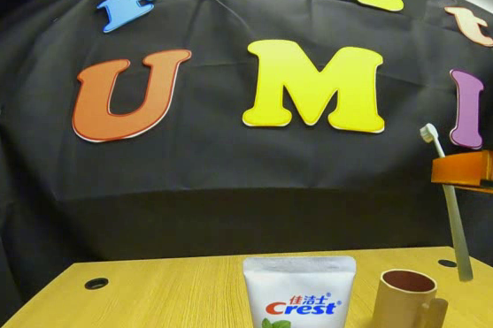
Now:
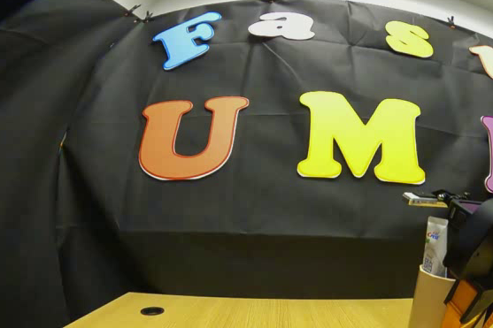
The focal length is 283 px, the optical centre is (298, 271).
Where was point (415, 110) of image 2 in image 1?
[377, 59]
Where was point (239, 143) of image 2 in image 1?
[179, 96]
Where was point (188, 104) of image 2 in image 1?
[125, 63]
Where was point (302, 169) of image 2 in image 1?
[248, 118]
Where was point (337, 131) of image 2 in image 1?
[288, 78]
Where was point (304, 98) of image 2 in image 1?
[252, 46]
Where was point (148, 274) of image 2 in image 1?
[90, 241]
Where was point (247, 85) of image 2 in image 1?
[191, 38]
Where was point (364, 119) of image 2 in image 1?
[319, 66]
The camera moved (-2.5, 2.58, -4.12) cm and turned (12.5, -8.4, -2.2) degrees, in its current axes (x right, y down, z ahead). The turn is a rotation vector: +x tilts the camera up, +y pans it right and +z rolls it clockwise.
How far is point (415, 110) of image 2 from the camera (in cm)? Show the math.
In image 1: (377, 59)
Lens distortion: too large to triangulate
Depth: about 65.5 cm
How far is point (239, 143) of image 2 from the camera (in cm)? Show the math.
In image 1: (179, 96)
Lens distortion: too large to triangulate
Depth: about 63.4 cm
